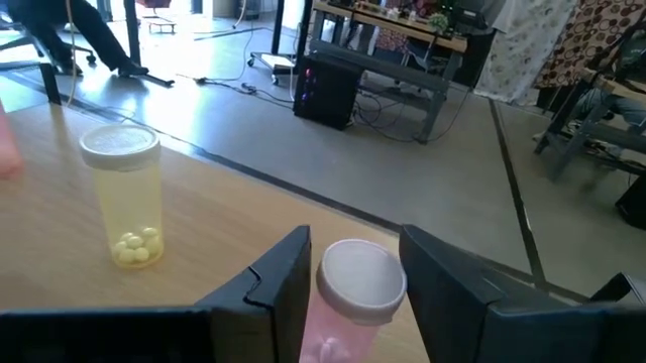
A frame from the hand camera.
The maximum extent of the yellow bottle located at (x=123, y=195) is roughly 63 mm.
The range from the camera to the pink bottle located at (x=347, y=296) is 89 mm.
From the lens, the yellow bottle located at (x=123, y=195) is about 129 mm away.
